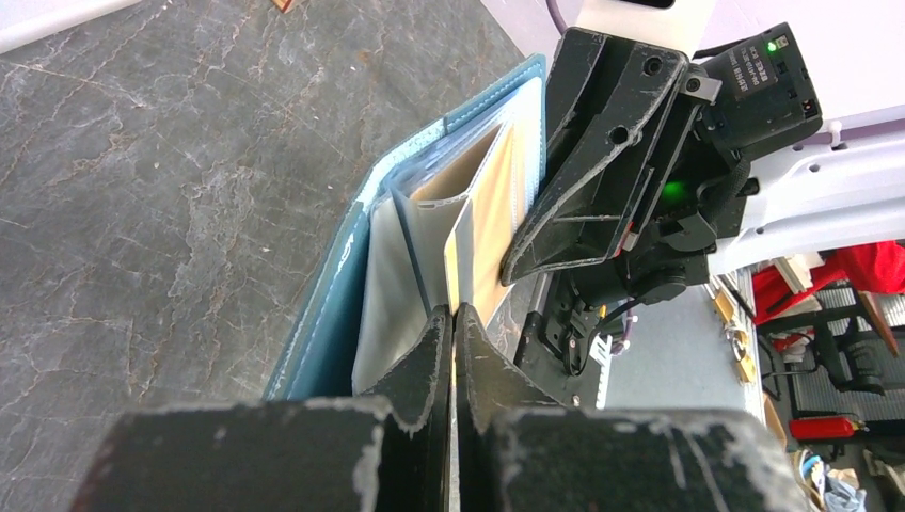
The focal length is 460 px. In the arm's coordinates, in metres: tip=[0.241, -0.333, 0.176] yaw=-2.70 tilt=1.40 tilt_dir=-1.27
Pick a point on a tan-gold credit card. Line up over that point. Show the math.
Tan-gold credit card: at (462, 240)
Spot straight below the gripper: (272, 391)
Error right in the image ≈ -0.013 m (measured in the arm's xy plane; from this camera angle, the point appears right of the landing spot)
Error up in the image ≈ 0.015 m
Image right, in the arm's axes = (cos(yaw), sin(yaw)) = (cos(-2.70), sin(-2.70)) = (-0.904, -0.427)
Image up, in the arm's axes = (-sin(yaw), cos(yaw)) = (0.427, -0.904)
Move = error right × image right + error up × image up = -0.013 × (-0.904, -0.427) + 0.015 × (0.427, -0.904) = (0.018, -0.008) m
New position = tip + move = (0.241, -0.333) + (0.018, -0.008) = (0.259, -0.341) m
Distance to move = √(0.018² + (-0.008)²) = 0.01970 m
Lined up before moving (within 0.02 m)? 0.01970 < 0.02, so yes
